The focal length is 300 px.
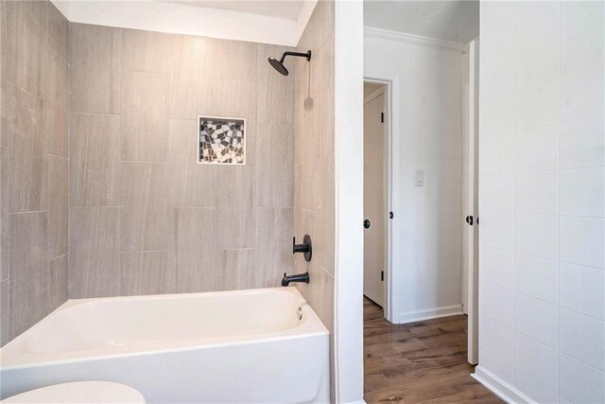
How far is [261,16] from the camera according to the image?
82.1 inches

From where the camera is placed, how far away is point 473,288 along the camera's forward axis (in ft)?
6.27

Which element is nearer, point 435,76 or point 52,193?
point 52,193

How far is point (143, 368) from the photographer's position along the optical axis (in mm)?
1240

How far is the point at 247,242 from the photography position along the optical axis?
82.7 inches

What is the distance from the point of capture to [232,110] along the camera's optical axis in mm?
2051

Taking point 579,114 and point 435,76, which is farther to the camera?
point 435,76

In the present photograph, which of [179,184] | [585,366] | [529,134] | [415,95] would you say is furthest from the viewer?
[415,95]

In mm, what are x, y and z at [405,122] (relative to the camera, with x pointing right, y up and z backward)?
(890, 689, -2576)

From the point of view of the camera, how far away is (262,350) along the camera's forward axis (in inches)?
53.2

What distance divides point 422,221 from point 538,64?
1.47m

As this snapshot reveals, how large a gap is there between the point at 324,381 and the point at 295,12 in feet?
7.47

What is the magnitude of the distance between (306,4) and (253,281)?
1.87 meters

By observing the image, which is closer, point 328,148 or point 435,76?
point 328,148

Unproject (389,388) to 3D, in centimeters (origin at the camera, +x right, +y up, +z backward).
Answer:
(50, -106, -170)

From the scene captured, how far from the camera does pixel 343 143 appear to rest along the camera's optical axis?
1.39 metres

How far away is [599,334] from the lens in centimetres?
119

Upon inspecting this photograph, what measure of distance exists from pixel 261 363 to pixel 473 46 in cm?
217

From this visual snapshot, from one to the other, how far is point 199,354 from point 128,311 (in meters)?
0.86

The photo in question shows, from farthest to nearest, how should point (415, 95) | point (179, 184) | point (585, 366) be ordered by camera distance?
1. point (415, 95)
2. point (179, 184)
3. point (585, 366)

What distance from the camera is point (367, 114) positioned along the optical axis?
3049 millimetres

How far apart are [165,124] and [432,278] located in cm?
250

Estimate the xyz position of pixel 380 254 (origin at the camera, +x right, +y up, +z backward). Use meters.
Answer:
(0.76, -0.51, -2.91)
